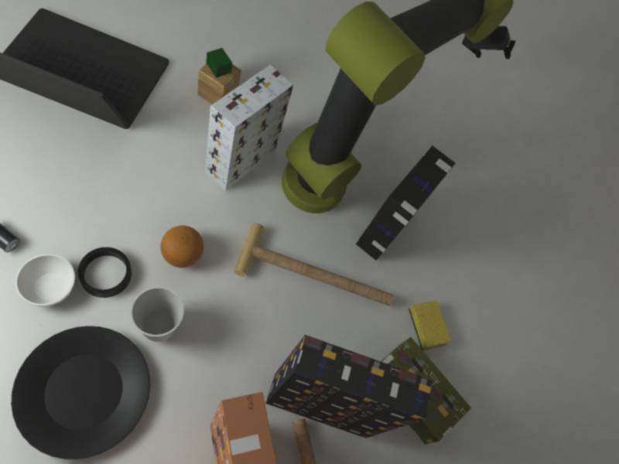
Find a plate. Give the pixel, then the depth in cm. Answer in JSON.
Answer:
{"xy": [80, 392], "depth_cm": 94.2}

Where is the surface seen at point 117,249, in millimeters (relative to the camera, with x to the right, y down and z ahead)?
(-361, 33, 1041)

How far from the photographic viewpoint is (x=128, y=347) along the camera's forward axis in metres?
0.98

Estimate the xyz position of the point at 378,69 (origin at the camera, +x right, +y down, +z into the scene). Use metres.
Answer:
(0.102, -0.239, 0.819)

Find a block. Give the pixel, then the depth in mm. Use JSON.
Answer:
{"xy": [219, 63], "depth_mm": 1164}

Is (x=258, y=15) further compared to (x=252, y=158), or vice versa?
(x=258, y=15)

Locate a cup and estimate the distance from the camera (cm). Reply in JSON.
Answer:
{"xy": [157, 313], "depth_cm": 102.6}

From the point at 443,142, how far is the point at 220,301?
674 millimetres

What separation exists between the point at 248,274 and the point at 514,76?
93.3cm

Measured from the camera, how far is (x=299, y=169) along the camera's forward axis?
1118mm

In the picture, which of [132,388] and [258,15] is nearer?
[132,388]

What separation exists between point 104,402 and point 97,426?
39 millimetres

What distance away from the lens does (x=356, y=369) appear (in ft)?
2.55

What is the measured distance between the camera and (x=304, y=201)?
115.8 cm

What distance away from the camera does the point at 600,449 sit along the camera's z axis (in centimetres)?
109.8

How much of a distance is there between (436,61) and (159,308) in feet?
3.14

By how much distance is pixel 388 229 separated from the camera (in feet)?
3.49

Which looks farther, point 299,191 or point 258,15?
point 258,15

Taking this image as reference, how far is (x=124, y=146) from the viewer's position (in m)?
1.16

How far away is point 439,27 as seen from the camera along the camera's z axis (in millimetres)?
952
